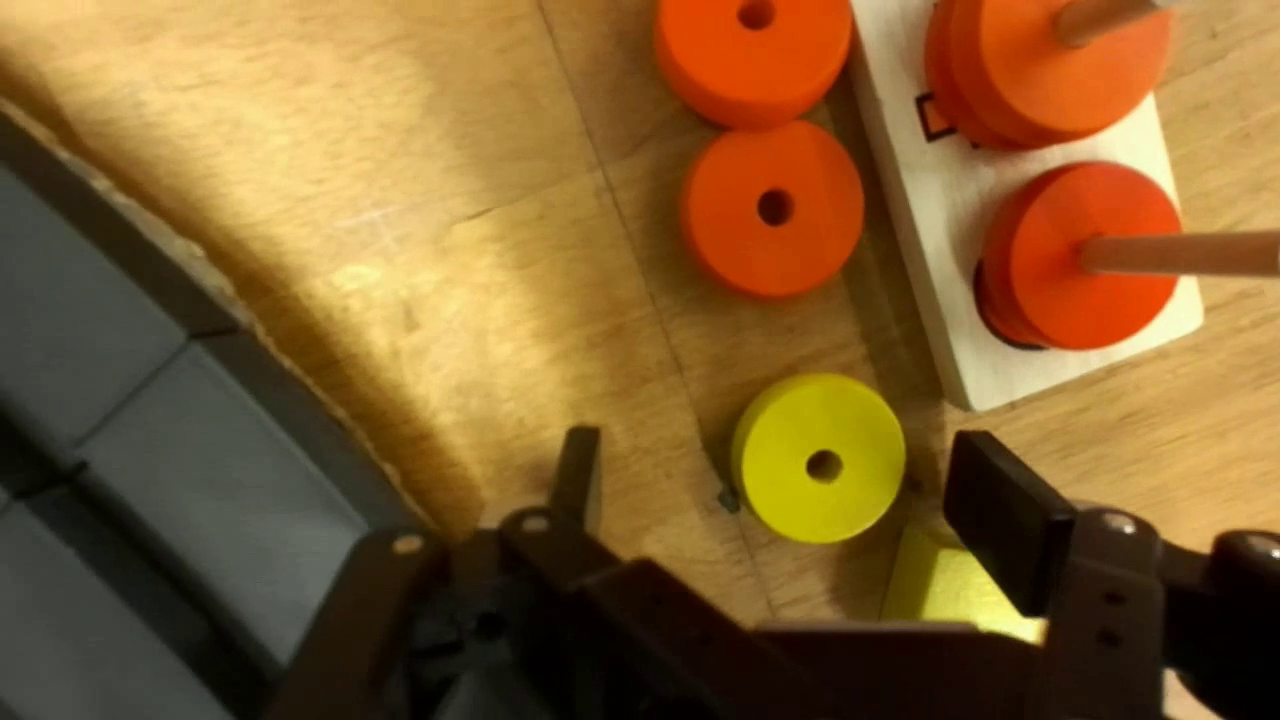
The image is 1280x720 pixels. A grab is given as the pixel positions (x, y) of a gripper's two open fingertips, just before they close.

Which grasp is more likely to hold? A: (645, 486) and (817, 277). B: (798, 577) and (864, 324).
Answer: B

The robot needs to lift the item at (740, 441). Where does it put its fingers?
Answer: [[720, 546], [895, 347]]

